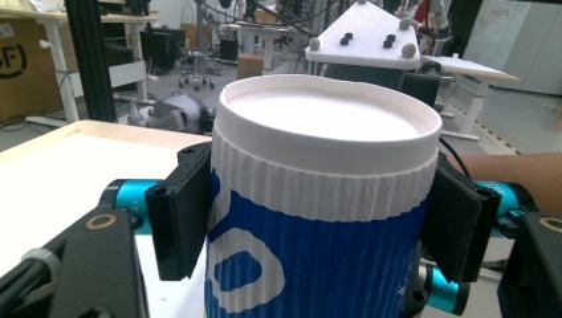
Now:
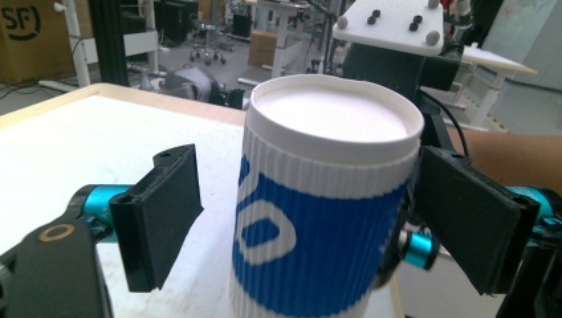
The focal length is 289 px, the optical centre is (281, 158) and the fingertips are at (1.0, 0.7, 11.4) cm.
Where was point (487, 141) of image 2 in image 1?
[490, 164]
